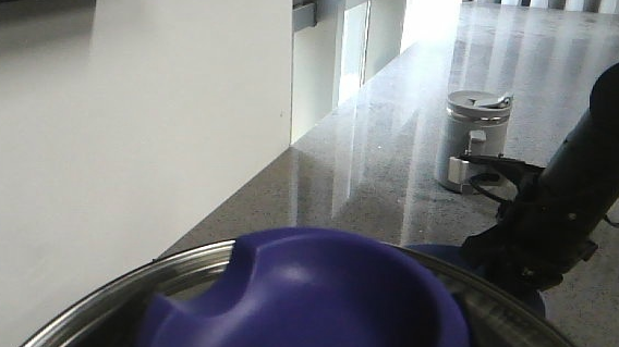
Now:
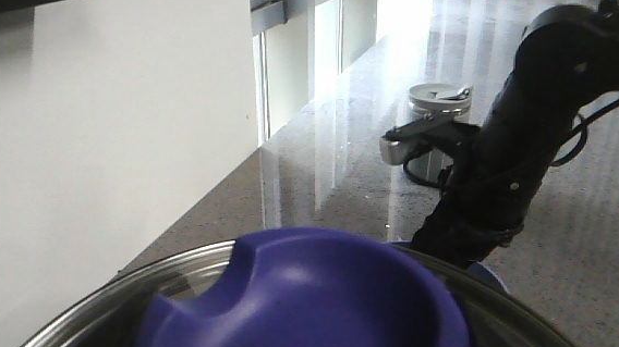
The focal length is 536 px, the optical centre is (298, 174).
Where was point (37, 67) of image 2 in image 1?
[96, 51]
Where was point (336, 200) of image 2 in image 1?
[367, 203]
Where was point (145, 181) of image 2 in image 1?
[184, 171]
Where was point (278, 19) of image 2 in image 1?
[308, 21]
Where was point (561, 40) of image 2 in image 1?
moved
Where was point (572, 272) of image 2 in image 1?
[609, 288]
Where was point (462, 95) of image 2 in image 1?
[502, 103]
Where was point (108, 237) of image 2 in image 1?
[147, 224]
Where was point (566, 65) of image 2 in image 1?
moved
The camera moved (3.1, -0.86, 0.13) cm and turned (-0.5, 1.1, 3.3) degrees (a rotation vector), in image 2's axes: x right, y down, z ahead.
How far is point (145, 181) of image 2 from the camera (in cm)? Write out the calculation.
Match in image 1: (184, 171)
Lens distortion: small
Corrected for the turn = (184, 171) rotated by (0.5, -1.1, -3.3) degrees = (173, 173)
Disparity in x = 173 - 145 = 28 px
Pixels from centre = 173 - 298 = -125 px
Depth = (focal length * move right - pixels from centre * move ahead) / disparity = (536 * 3.1 - (-125) * 0.13) / 28 = (1661.6 - (-16.25)) / 28 = 1677.85 / 28 = 59.9 cm
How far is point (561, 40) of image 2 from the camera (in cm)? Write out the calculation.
Match in image 1: it moved, so can't triangulate
Depth ≈ 35.2 cm
